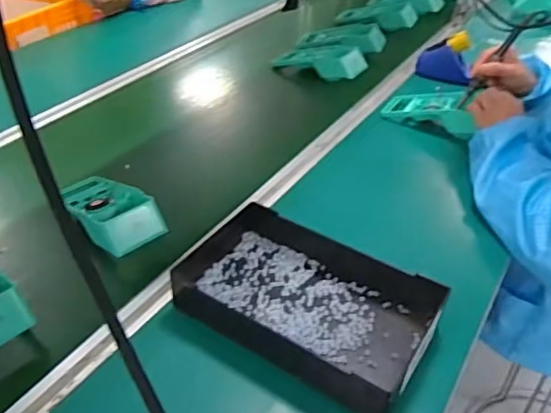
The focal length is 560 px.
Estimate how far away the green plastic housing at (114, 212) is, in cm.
74.1
